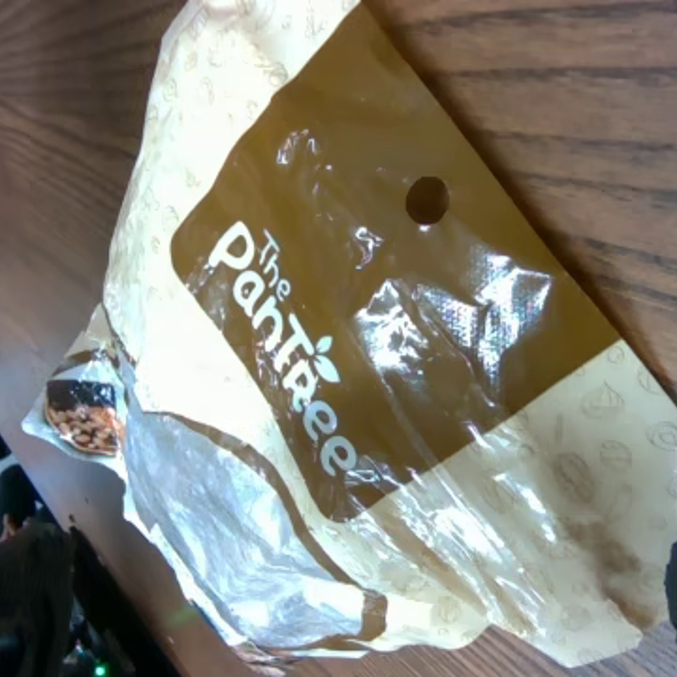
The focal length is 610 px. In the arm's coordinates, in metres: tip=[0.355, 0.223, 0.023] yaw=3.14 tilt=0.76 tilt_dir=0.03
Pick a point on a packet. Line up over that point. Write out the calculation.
Packet: pixel (388, 431)
Spot straight below the gripper: (461, 499)
Error right in the image ≈ -0.015 m
Error up in the image ≈ 0.008 m
Image right, in the arm's axes = (cos(yaw), sin(yaw)) = (cos(3.14), sin(3.14)) = (-1.000, 0.002)
Image up, in the arm's axes = (-sin(yaw), cos(yaw)) = (-0.002, -1.000)
Move = error right × image right + error up × image up = -0.015 × (-1.000, 0.002) + 0.008 × (-0.002, -1.000) = (0.015, -0.008) m
Goal = tip + move = (0.355, 0.223) + (0.015, -0.008) = (0.370, 0.215) m
Distance to move = √(0.015² + (-0.008)²) = 0.017 m
Lined up already (within 0.02 m)? 0.017 < 0.02, so yes
